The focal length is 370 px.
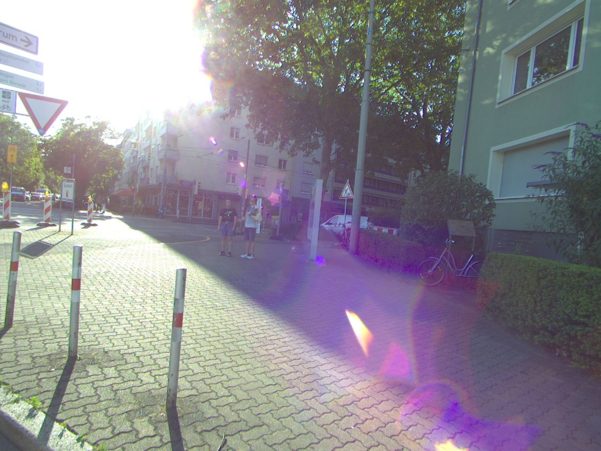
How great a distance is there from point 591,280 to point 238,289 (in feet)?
16.1

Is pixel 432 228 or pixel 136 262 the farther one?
pixel 432 228

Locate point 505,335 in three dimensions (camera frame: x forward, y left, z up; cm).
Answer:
(530, -285, -147)

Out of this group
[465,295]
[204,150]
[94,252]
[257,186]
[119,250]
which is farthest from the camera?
[257,186]

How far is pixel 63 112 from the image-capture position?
704 centimetres

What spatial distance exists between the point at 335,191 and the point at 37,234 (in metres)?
49.8

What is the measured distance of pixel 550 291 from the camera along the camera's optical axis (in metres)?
4.57

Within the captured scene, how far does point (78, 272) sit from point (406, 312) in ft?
19.3

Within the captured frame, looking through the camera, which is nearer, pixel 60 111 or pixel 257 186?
pixel 60 111

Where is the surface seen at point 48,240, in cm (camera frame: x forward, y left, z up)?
(1041, 737, -41)

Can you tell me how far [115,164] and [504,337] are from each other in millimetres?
42014

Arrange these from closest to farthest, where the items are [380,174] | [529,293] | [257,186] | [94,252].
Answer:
1. [529,293]
2. [94,252]
3. [257,186]
4. [380,174]

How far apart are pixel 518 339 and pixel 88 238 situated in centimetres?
1204

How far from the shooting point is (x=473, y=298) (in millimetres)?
7826

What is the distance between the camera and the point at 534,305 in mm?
4784

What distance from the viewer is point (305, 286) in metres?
7.43

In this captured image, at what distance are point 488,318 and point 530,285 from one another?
1.39 metres

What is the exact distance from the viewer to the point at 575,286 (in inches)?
167

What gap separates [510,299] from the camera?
17.4 feet

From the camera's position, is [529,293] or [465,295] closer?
[529,293]

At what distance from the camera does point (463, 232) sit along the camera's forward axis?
9.14m

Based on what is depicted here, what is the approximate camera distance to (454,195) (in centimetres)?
971

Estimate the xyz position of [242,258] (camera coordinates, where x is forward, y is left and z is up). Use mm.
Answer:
(10478, 1655, -917)
